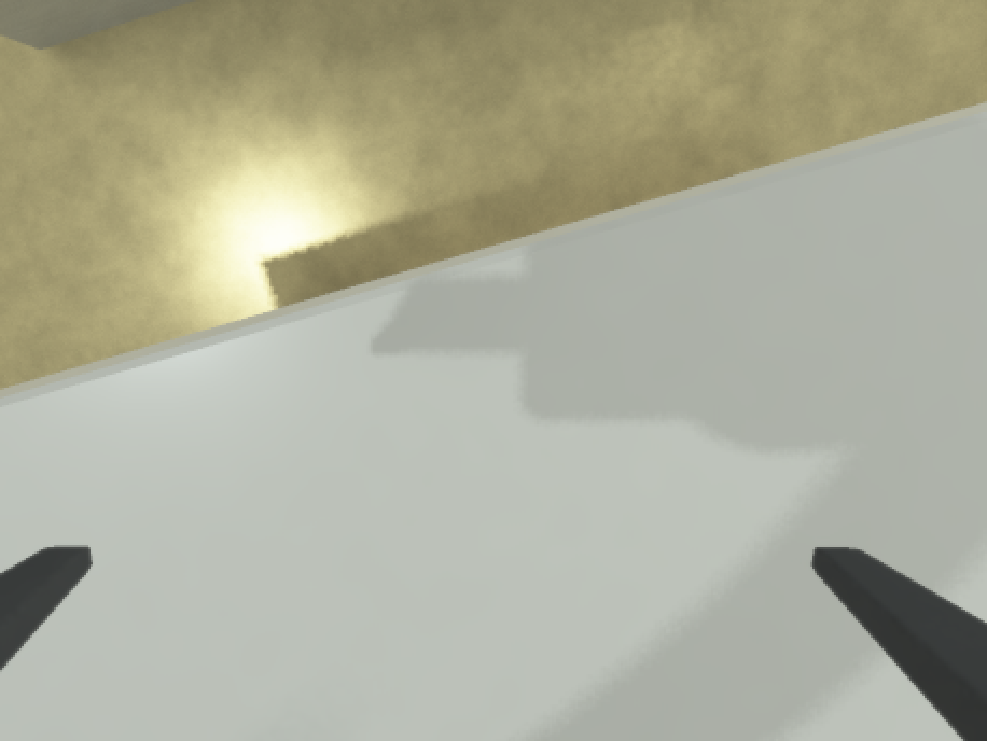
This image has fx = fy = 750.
jaw tips to the surface at (587, 580) forward along the tool axis: 9.5 centimeters
vertical aim offset for the surface at (587, 580), gripper frame: down by 5.8 centimeters
the surface at (587, 580) L/R of the jaws: right
gripper lateral delta to the surface at (567, 582): right by 3.3 centimeters
